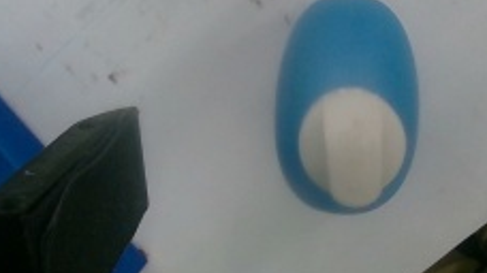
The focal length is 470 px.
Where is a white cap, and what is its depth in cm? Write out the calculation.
Pixel: (353, 148)
Edge pixels: (310, 110), (394, 178)
Apparent size = √((394 − 310)² + (178 − 110)²) = 108 px
Real size ≈ 3.3 cm
Distance = focal length × real size ÷ apparent size = 470 × 3.3 ÷ 108 = 14.4 cm
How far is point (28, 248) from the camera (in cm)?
6.1
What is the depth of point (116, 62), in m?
0.334
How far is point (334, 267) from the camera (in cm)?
34.7
